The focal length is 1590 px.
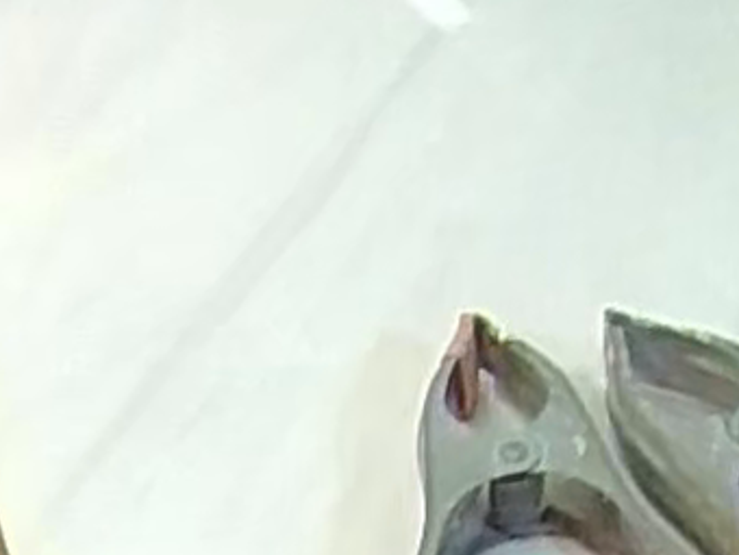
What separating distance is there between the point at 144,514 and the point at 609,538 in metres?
0.16

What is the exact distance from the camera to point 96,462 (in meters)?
0.56

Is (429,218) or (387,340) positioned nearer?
(387,340)

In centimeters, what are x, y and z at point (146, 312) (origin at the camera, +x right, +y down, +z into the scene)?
(-9.0, 1.4, 64.3)

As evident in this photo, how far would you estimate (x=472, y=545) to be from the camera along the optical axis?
500mm

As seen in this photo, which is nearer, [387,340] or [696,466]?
[696,466]

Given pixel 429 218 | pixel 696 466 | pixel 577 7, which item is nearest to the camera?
pixel 696 466

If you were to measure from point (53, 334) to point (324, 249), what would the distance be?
0.12 metres

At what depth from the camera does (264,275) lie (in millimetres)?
660

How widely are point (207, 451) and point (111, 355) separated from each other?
72 mm

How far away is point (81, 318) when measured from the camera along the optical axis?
0.64 meters

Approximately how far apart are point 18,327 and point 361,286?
137 millimetres

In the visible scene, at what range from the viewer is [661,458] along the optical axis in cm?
49.4

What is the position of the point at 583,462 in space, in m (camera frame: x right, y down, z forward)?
(0.066, 0.057, 0.485)

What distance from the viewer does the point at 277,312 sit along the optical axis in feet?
2.08

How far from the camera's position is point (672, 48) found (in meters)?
0.77

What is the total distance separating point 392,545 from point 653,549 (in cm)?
8.7

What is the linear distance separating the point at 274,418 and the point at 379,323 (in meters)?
0.07

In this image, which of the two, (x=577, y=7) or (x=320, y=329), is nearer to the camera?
(x=320, y=329)

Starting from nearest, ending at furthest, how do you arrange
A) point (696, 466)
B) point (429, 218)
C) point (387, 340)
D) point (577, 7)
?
point (696, 466) → point (387, 340) → point (429, 218) → point (577, 7)

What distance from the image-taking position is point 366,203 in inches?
27.34

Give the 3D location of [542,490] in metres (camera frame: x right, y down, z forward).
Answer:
(0.054, 0.067, 0.498)

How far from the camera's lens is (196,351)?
0.62 m
